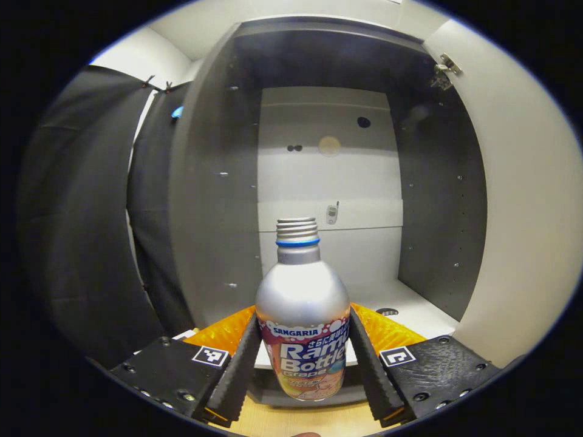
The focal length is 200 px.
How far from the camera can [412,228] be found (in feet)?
1.180

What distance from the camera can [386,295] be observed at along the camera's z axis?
13.39 inches

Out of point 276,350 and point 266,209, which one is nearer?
point 276,350

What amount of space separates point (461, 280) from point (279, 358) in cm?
28.0

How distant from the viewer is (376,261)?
0.408m

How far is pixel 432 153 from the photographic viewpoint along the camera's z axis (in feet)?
0.881

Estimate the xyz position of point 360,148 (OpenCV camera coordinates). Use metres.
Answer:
(0.156, -0.186, 0.402)

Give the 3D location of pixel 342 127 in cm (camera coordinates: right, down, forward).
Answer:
(11.7, -24.8, 40.3)

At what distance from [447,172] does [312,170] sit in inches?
10.70

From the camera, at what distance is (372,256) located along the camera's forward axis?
1.335 feet

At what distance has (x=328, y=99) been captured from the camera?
1.319 ft

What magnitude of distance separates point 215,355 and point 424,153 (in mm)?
434

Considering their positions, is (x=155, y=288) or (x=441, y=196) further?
(x=155, y=288)

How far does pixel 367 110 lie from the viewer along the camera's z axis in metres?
0.400

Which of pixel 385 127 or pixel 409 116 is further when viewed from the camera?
pixel 385 127

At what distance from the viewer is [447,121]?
201 mm

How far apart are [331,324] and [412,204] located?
373 millimetres
